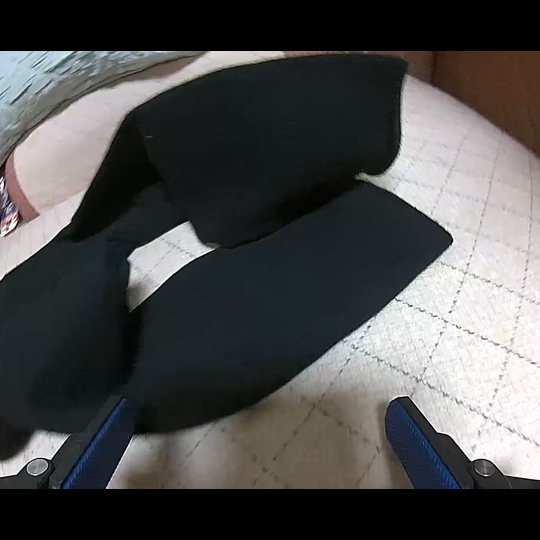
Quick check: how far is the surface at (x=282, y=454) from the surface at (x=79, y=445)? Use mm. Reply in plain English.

Straight-line distance, the surface at (x=282, y=454) to the surface at (x=79, y=445): 78 mm.

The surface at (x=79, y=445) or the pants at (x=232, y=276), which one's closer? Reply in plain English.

Of the two, the pants at (x=232, y=276) and the surface at (x=79, y=445), the one nearest the camera is the surface at (x=79, y=445).

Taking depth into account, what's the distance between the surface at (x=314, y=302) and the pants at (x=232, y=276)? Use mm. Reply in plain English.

The distance separating the surface at (x=314, y=302) and the pants at (x=232, y=276) is roughly 55 mm.

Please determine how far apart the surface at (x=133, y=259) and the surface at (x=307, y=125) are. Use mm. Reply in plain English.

The surface at (x=133, y=259) and the surface at (x=307, y=125) sit about 200 mm from each other.

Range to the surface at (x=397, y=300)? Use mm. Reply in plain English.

The z-distance from the camera to the surface at (x=397, y=300) is 151 mm.

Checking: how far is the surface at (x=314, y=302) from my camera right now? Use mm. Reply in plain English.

The z-distance from the camera to the surface at (x=314, y=302) is 155 mm.

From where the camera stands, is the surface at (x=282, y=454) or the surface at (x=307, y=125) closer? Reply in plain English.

Of the surface at (x=307, y=125) and the surface at (x=282, y=454), the one nearer the lens is the surface at (x=282, y=454).

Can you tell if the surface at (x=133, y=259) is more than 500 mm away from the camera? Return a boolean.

false

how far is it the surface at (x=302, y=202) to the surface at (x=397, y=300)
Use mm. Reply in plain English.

The distance separating the surface at (x=302, y=202) and the surface at (x=397, y=300) is roughly 87 mm.

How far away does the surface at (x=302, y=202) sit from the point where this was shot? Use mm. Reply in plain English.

Looking through the camera, the surface at (x=302, y=202) is about 199 mm away.

